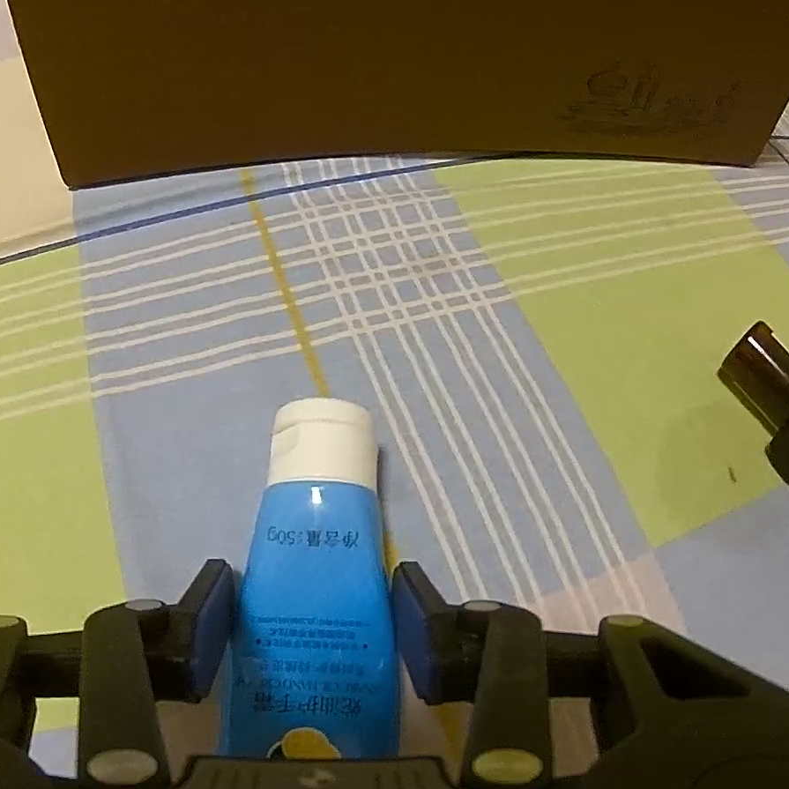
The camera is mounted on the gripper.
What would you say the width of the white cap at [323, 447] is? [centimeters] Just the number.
2.6

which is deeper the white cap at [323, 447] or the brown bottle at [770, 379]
brown bottle

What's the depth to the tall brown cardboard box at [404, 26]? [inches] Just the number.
8.0

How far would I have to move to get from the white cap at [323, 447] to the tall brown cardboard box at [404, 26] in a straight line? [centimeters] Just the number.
15.7

